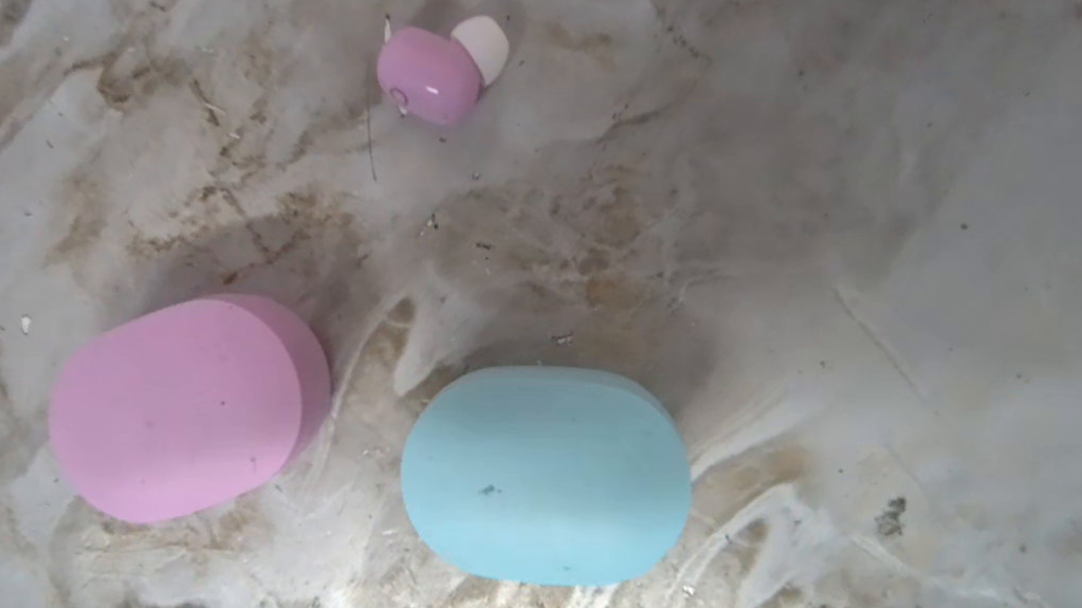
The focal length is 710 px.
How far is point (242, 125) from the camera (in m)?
0.163
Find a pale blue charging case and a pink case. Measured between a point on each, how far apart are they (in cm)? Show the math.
Pale blue charging case: pixel (549, 479), depth ≈ 14.0 cm
Pink case: pixel (189, 400), depth ≈ 14.7 cm
Offset across the image ≈ 7.5 cm
Depth offset = 14.7 - 14.0 = 0.7 cm
Straight-line distance = √(offset across the image² + depth offset²) = √(7.5² + 0.7²) = 7.5 cm
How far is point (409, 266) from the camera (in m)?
0.164
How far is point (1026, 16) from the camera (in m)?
0.140
